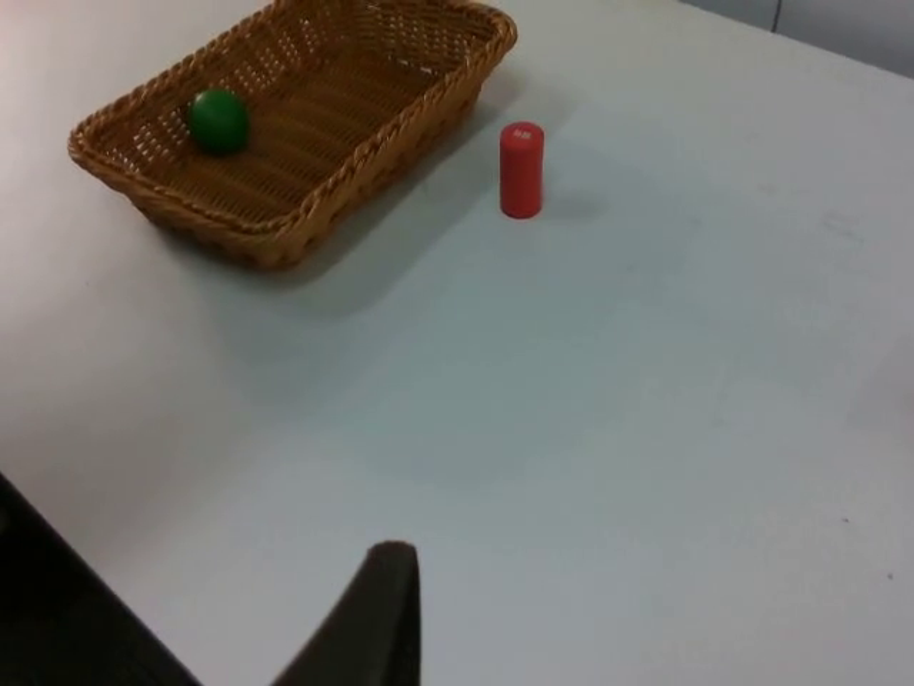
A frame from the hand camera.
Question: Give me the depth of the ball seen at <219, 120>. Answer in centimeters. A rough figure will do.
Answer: About 63 centimeters

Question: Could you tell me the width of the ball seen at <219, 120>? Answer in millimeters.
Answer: About 44 millimeters

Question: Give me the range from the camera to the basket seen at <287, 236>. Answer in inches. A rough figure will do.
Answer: About 21 inches

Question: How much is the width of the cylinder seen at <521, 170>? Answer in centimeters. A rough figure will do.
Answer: About 3 centimeters

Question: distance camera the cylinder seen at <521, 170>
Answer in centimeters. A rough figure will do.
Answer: About 58 centimeters

